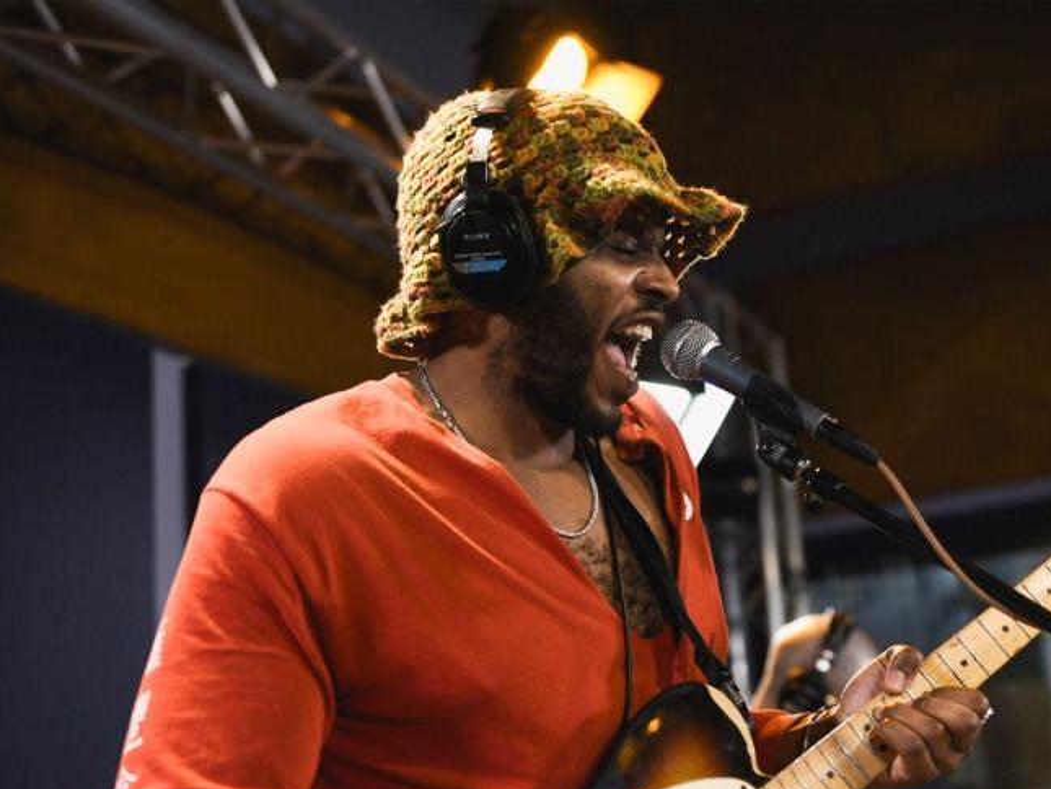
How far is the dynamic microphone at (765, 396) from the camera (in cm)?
158.6
